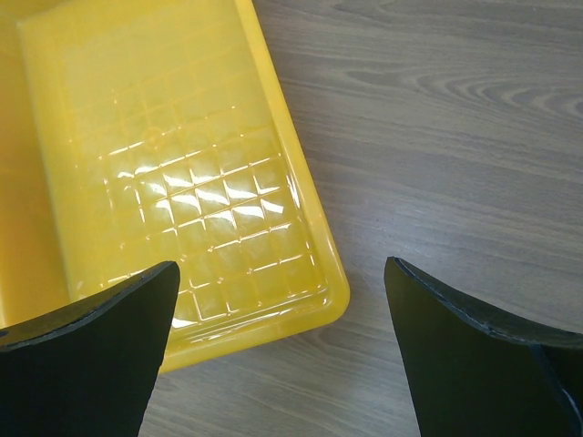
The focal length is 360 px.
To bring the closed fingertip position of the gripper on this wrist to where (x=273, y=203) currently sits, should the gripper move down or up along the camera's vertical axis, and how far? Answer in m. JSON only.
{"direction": "up", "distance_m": 0.033}

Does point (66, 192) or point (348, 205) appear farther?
point (66, 192)

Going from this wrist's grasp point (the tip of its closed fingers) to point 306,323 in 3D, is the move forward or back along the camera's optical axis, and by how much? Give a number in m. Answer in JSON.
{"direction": "forward", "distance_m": 0.069}

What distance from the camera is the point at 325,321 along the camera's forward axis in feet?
0.712

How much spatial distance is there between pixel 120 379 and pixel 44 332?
3.0 cm

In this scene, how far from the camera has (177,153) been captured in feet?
1.030

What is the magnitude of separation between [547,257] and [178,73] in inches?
13.23

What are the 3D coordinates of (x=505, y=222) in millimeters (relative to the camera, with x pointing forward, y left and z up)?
(266, -158, -1)

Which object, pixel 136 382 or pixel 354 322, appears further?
pixel 354 322

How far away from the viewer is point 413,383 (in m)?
0.117

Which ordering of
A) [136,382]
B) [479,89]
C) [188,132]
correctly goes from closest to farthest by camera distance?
[136,382], [479,89], [188,132]

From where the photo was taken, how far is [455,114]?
28.1cm

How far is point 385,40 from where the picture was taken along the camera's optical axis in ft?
0.977

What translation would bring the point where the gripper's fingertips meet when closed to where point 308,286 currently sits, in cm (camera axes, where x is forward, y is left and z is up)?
(13.1, -1.7, -3.1)

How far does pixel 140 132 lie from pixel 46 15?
16.6cm

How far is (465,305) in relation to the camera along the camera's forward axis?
0.092 m

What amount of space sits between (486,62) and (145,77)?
29.4 centimetres

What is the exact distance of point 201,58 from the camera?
32.2cm

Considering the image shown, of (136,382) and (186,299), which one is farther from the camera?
(186,299)

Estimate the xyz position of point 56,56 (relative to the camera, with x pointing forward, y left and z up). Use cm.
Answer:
(34.7, 23.1, 16.0)

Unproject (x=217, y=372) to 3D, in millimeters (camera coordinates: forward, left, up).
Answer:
(285, 60, -121)

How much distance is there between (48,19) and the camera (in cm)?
35.1

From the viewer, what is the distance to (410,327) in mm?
120

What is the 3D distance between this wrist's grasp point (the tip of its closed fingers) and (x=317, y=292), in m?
0.135

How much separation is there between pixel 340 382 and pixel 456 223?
0.149 metres

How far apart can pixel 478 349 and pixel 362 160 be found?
22.7 cm

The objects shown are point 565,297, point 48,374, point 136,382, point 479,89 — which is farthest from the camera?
point 479,89
